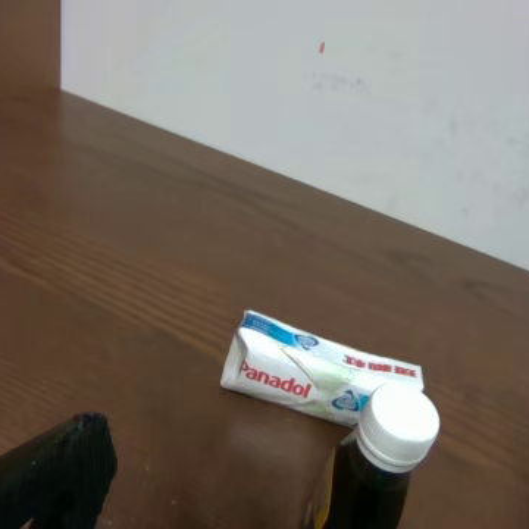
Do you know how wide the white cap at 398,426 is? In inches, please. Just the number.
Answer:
1.1
